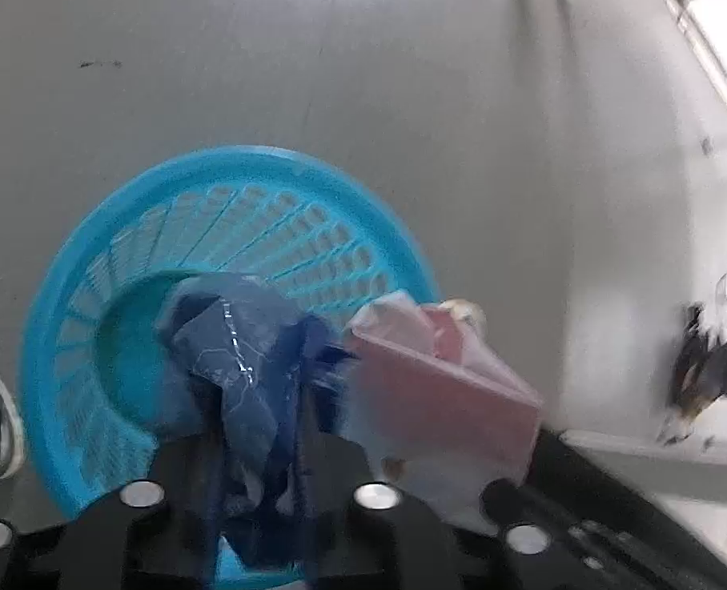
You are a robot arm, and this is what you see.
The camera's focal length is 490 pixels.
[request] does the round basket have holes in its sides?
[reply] yes, slotted all around
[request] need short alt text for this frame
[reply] Gripper holding crumpled plastic above a basket
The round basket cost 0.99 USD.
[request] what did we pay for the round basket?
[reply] 0.99 USD
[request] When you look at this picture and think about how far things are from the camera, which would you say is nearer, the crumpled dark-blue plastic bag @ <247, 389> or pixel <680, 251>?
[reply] crumpled dark-blue plastic bag @ <247, 389>
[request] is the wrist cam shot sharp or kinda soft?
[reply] soft and a bit blurry
